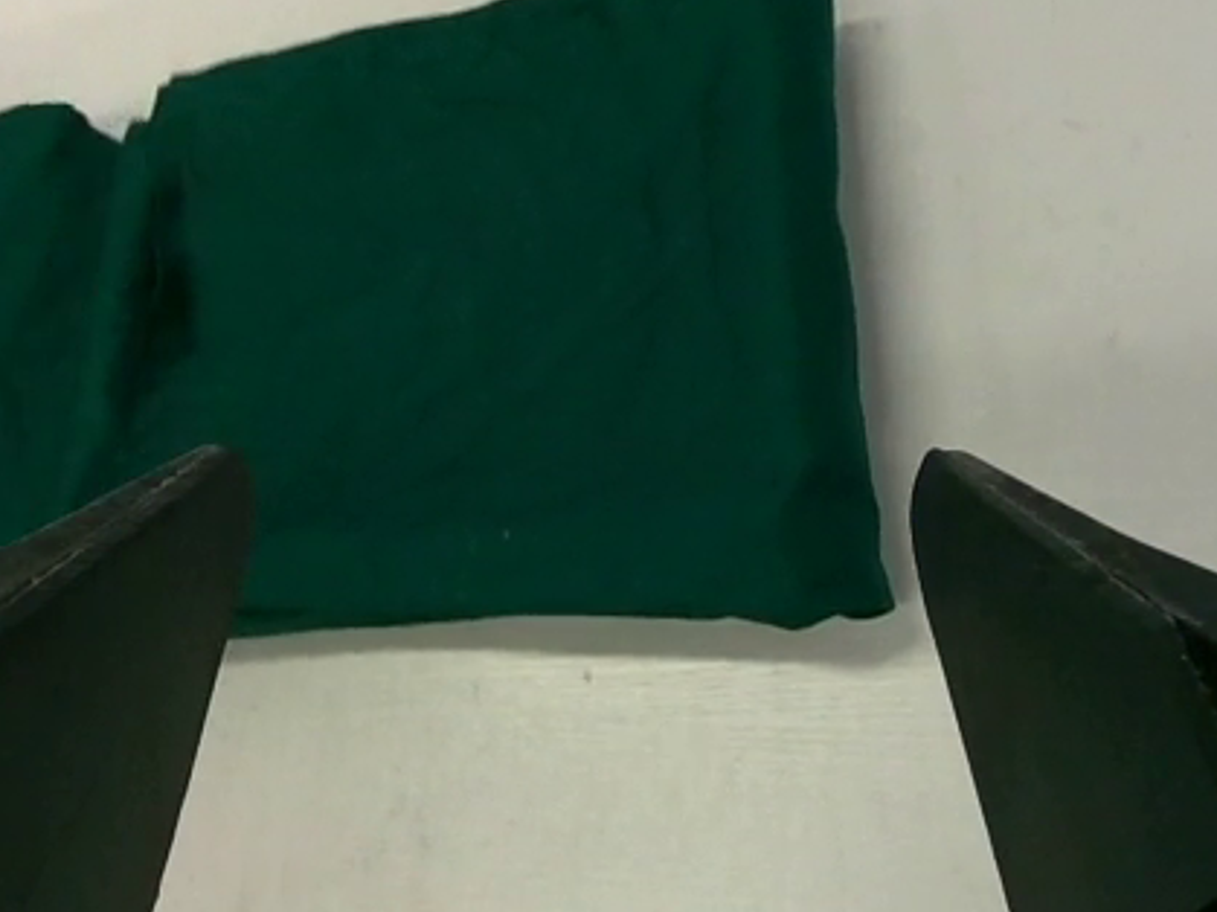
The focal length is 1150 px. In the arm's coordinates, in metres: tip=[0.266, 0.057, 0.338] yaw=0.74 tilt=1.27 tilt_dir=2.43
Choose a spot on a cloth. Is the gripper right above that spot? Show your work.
Cloth: at (492, 271)
Going straight down, the gripper lands at: (883, 657)
Offset right in the picture ≈ -0.148 m
Offset up in the picture ≈ 0.165 m
Picture right, in the arm's axes = (cos(yaw), sin(yaw)) = (cos(0.74), sin(0.74)) = (0.738, 0.674)
Picture up, in the arm's axes = (-sin(yaw), cos(yaw)) = (-0.674, 0.738)
Move = offset right · picture right + offset up · picture up = -0.148 · (0.738, 0.674) + 0.165 · (-0.674, 0.738) = (-0.220, 0.022) m
New position = tip + move = (0.266, 0.057) + (-0.220, 0.022) = (0.046, 0.079) m
Length of the move = √((-0.220)² + 0.022²) = 0.221 m
Lined up (within 0.02 m)? 0.221 ≥ 0.02, so no
